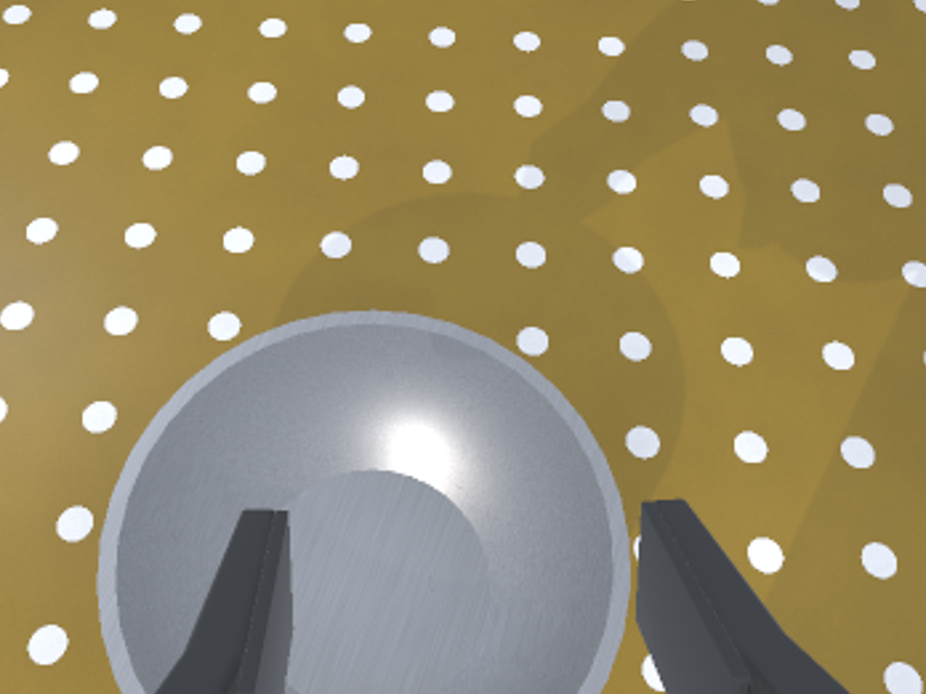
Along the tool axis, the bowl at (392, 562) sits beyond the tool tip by 61 mm.
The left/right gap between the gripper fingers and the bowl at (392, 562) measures 10 mm to the left.
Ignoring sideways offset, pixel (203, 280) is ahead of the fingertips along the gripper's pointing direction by 113 mm.
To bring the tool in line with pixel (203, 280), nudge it left.
